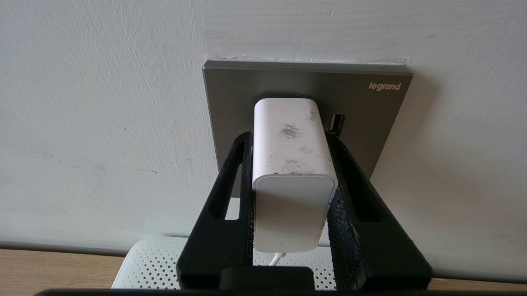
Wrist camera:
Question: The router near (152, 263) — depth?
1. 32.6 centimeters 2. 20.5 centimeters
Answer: 2. 20.5 centimeters

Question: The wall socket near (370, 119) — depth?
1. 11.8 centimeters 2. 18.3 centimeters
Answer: 1. 11.8 centimeters

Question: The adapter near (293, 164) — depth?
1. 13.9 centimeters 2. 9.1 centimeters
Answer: 2. 9.1 centimeters

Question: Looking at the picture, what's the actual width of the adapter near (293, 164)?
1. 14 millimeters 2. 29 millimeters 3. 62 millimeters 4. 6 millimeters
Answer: 2. 29 millimeters

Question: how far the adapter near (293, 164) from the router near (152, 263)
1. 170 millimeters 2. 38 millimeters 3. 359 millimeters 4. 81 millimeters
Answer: 1. 170 millimeters

